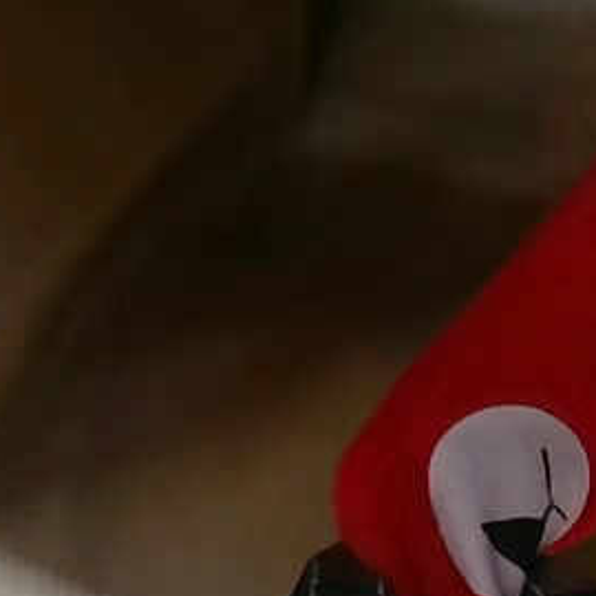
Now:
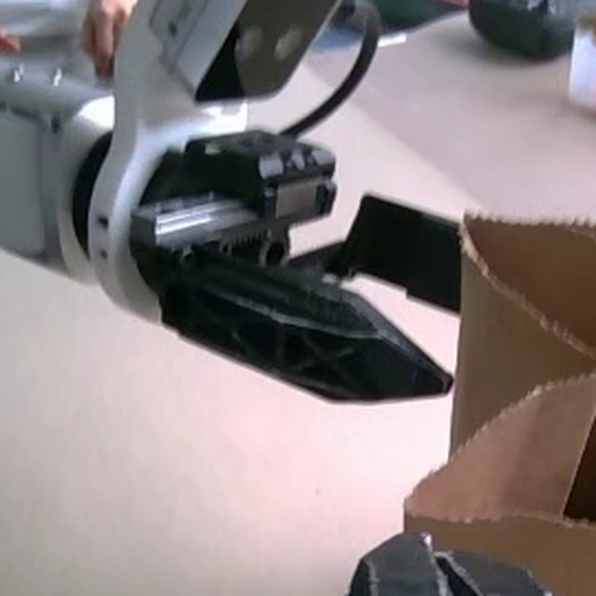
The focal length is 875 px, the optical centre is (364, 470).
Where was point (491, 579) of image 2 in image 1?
on the gripper
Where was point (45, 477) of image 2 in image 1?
out of view
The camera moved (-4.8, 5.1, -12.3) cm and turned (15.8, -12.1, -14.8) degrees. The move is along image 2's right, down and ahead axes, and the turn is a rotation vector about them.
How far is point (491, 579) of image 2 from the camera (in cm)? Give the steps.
Same point in image 1: it moves with the camera, so can't triangulate
Estimated depth: about 7.8 cm
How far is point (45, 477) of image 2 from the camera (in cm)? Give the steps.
Same point in image 1: out of view, so can't triangulate
Estimated depth: about 33.7 cm
